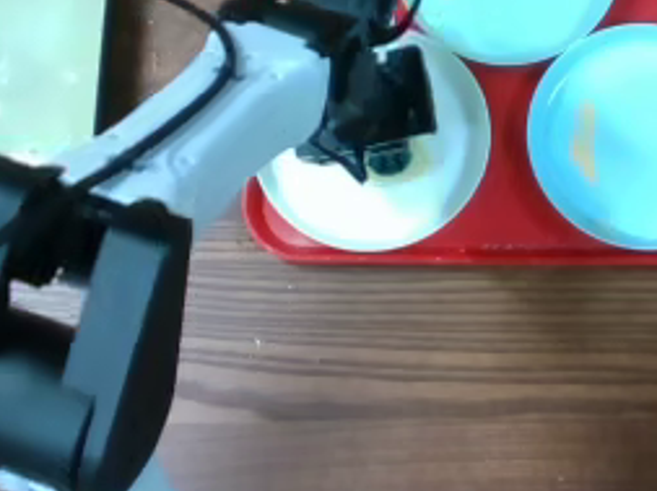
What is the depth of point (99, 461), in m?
0.45
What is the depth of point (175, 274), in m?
0.47
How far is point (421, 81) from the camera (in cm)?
81.4
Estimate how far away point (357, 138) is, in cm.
80.4
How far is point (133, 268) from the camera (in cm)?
44.9
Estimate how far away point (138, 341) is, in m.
0.45
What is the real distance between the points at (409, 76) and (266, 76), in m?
0.24
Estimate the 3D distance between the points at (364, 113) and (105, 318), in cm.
33.0
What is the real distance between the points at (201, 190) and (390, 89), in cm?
29.5
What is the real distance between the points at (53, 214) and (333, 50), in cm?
19.5
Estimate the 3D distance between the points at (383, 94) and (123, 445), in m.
0.36
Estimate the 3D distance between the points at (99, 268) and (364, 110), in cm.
32.6
